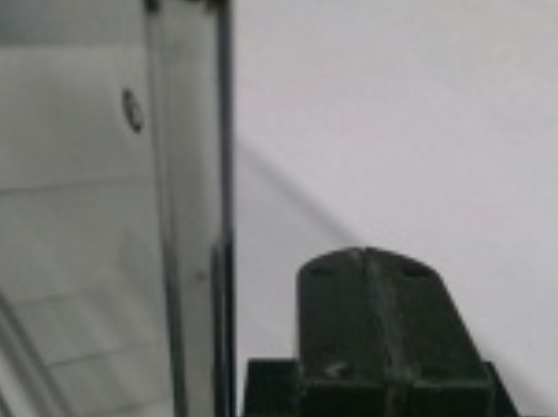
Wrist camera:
Depth of pixel column 264, row 160 from the viewer? Give it in cm. Return JSON. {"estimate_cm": 29.5}
Depth of pixel column 548, row 131 from the viewer? Give it in cm. Return JSON. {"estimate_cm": 28.2}
Depth of pixel column 378, row 167 from the viewer? Give it in cm. Return JSON. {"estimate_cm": 28.2}
Depth of pixel column 537, row 68 from the viewer? Give it in cm. Return JSON. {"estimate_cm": 31.0}
Depth of pixel column 522, row 407 from the viewer? Give it in cm. Return JSON. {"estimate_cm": 20.7}
Depth of pixel column 378, row 131 from the viewer? Give it in cm. Return JSON. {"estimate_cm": 29.7}
how far pixel column 378, row 131 from pixel column 556, row 223
Give it in cm. Return JSON. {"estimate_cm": 7.5}
